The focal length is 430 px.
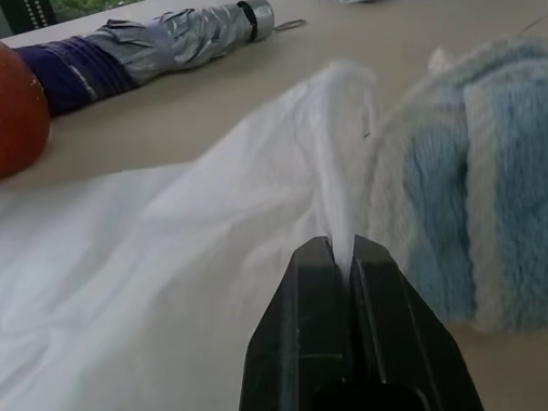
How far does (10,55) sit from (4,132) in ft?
0.146

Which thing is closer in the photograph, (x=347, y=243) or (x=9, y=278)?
(x=347, y=243)

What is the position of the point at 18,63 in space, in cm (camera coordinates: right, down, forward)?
(-14.7, -8.2, 25.5)

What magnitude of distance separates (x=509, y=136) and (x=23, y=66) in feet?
0.868

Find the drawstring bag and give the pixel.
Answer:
[143, 289]

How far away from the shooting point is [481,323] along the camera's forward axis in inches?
4.36

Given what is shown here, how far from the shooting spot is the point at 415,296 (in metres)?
0.069

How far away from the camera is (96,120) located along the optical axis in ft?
1.044

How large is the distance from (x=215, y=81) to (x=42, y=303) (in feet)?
0.762

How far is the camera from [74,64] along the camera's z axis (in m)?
0.316

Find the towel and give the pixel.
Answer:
(500,213)

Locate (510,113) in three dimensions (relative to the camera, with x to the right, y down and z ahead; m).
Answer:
(0.061, -0.024, 0.108)

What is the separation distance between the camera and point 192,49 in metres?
0.356

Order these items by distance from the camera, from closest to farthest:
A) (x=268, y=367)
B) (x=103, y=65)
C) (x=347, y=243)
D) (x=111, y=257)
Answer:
(x=268, y=367) → (x=347, y=243) → (x=111, y=257) → (x=103, y=65)

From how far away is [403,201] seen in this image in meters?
0.111

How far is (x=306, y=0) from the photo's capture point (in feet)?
1.672

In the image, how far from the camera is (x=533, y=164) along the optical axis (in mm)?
105

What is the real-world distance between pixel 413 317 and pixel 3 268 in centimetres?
20.1

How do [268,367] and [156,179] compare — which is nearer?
[268,367]
